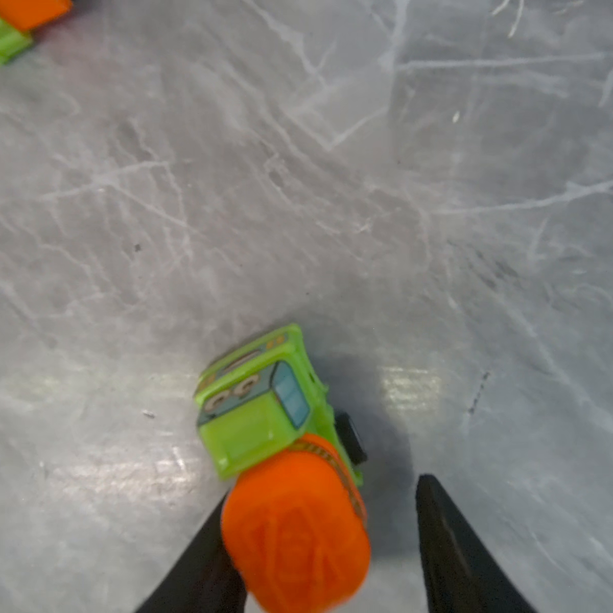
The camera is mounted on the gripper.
[request] how far sideways is the orange drum at (298, 526) from the tool tip
Answer in centimeters. Leave out the unit. Positive means right.
[reply] -0.6
